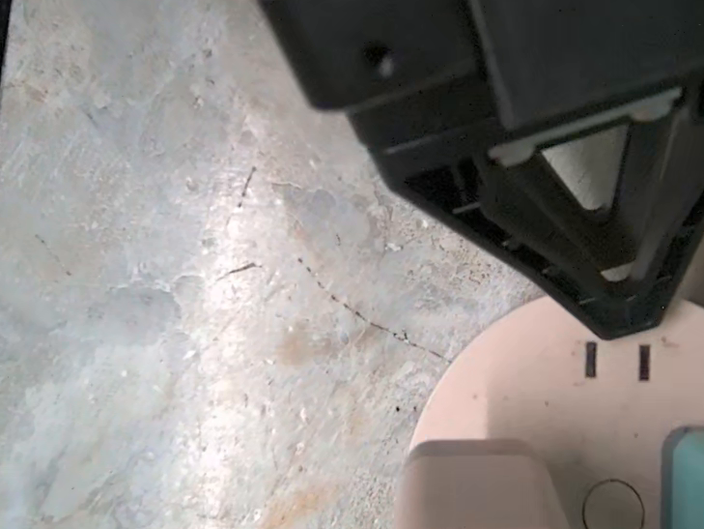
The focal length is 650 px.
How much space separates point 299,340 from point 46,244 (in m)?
0.08

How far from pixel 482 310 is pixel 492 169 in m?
0.09

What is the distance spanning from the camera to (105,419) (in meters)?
0.20

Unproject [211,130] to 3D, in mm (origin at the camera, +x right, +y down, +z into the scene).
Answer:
(-39, -38, 206)

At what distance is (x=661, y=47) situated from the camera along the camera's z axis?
0.197 ft

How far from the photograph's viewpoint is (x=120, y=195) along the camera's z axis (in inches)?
8.29

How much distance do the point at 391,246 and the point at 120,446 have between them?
0.09m

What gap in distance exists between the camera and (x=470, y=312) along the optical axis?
0.18 m

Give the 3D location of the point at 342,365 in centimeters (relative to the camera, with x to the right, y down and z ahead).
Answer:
(0.0, 2.7, 19.1)

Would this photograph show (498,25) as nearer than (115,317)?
Yes

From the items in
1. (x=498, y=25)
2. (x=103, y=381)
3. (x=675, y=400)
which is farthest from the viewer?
(x=103, y=381)

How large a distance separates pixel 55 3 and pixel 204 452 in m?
0.14

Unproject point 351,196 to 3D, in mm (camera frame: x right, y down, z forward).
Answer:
(2, -19, 194)

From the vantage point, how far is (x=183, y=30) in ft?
0.69

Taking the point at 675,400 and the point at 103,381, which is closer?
the point at 675,400

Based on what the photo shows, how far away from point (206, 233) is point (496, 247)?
112mm

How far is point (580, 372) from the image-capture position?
5.82 inches

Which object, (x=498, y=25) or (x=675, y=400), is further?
(x=675, y=400)

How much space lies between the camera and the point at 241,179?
20.2 cm

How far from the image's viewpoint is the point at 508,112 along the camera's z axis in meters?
0.07

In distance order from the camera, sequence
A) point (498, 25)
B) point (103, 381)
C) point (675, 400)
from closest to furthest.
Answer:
point (498, 25) < point (675, 400) < point (103, 381)

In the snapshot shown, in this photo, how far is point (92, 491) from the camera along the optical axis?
0.20m
